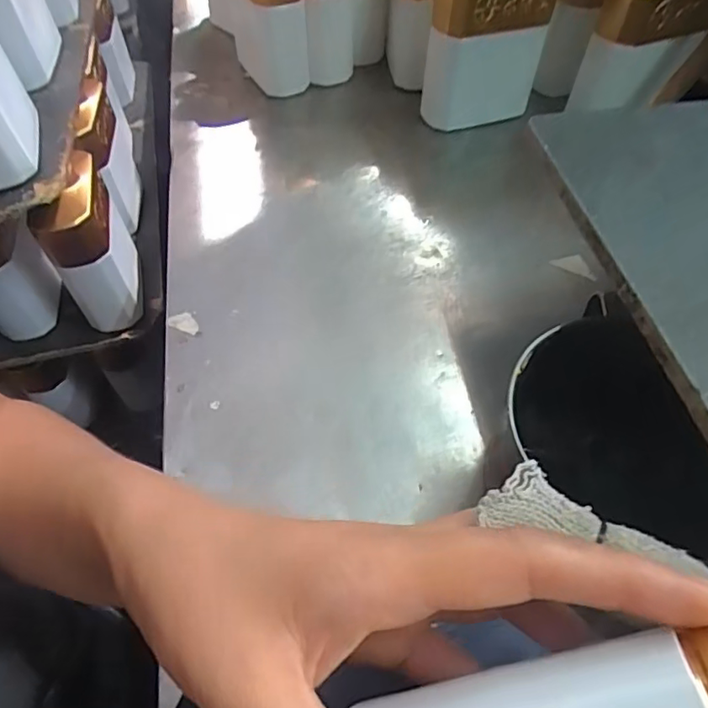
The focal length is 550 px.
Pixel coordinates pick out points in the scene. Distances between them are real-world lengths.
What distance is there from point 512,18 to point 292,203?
0.781ft

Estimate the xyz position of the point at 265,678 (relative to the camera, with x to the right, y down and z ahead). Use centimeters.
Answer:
(-2.2, 8.1, 13.8)

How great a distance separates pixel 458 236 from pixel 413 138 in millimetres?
172

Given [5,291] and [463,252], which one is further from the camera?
[5,291]

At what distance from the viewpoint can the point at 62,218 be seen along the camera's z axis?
1.477 ft

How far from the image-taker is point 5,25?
1.494 ft

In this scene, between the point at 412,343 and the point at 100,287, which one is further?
the point at 100,287

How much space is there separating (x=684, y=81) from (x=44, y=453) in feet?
1.780

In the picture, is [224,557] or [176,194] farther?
[176,194]

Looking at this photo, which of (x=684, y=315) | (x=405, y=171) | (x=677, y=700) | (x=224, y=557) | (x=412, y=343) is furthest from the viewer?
(x=405, y=171)

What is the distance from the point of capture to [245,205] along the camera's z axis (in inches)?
22.28

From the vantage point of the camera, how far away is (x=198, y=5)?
2.365 feet

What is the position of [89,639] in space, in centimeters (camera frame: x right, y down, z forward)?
(-13.3, 14.3, 27.8)

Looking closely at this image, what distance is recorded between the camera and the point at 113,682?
285 mm

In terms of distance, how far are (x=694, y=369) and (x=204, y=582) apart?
21.5 centimetres

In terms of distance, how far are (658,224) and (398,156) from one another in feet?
1.167

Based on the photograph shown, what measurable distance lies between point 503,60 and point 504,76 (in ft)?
0.079

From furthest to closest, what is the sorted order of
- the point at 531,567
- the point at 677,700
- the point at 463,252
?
the point at 463,252 > the point at 531,567 > the point at 677,700

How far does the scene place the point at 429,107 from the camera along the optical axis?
565mm

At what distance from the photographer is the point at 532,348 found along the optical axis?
0.995 ft

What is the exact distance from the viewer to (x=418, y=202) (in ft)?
1.609

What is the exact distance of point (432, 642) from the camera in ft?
0.597

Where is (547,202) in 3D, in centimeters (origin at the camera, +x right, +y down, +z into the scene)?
(16.4, -12.8, 46.9)
